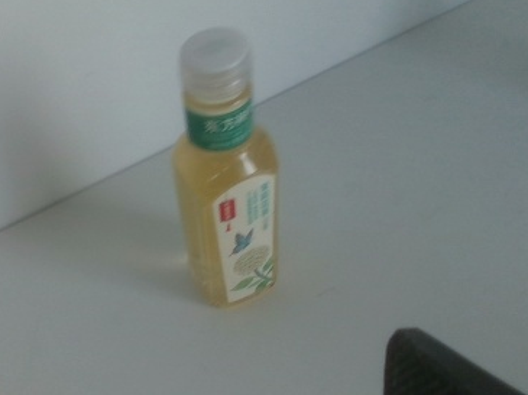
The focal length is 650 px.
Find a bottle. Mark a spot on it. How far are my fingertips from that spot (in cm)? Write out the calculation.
Where the fingertips would meet: pixel (194, 389), depth ≈ 11.9 cm
Bottle: pixel (223, 151), depth ≈ 38.2 cm
Ahead = object depth − fingertip depth = 38.2 − 11.9 = 26.3 cm
Right of the fingertips ≈ 2.6 cm
Down from the fingertips ≈ -7.0 cm
Distance = √(ahead² + right² + down²) = √(26.3² + 2.6² + (-7.0)²) = 27.3 cm
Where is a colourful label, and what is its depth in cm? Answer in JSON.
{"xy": [243, 209], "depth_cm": 41.1}
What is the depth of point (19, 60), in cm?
48.9
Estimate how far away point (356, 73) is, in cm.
65.3
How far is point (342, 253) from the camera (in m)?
0.511
